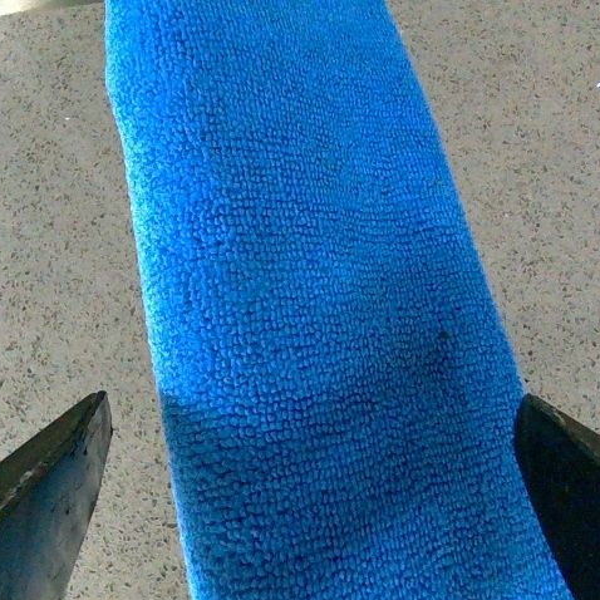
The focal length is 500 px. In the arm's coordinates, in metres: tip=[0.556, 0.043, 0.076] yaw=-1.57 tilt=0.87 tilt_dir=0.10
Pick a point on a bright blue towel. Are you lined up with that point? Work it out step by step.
Bright blue towel: pixel (340, 389)
Going straight down, the gripper lands at: (304, 414)
Error right in the picture ≈ 0.008 m
Error up in the picture ≈ 0.005 m
Picture right, in the arm's axes = (cos(yaw), sin(yaw)) = (cos(-1.57), sin(-1.57)) = (0.001, -1.000)
Picture up, in the arm's axes = (-sin(yaw), cos(yaw)) = (1.000, 0.001)
Move = error right × picture right + error up × picture up = 0.008 × (0.001, -1.000) + 0.005 × (1.000, 0.001) = (0.005, -0.008) m
Goal = tip + move = (0.556, 0.043) + (0.005, -0.008) = (0.561, 0.035) m
Length of the move = √(0.005² + (-0.008)²) = 0.009 m
Lined up (within 0.02 m)? 0.009 < 0.02, so yes
